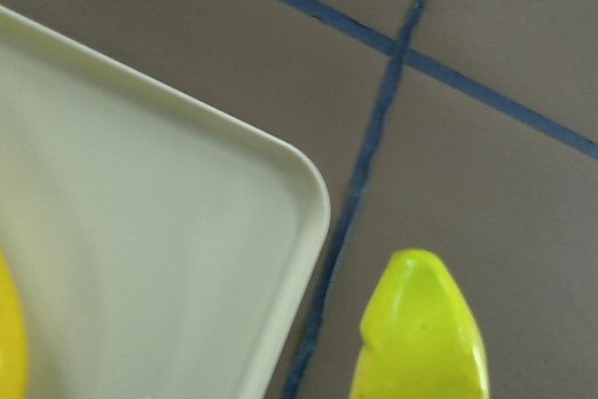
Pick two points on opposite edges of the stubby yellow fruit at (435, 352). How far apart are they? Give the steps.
Actual size ≈ 3.6 cm
Opposite edges: (361, 352), (484, 352)
Size in the image = 484 − 361 = 123 px
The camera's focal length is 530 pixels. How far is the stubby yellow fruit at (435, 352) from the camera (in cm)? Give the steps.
Depth = focal length × actual size / size in the image = 530 × 3.6 / 123 = 15.5 cm
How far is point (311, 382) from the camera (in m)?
0.263
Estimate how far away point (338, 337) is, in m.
0.270
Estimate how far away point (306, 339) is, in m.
0.264
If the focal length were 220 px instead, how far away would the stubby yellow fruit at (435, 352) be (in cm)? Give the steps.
Depth = focal length × actual size / size in the image = 220 × 3.6 / 123 = 6.4 cm
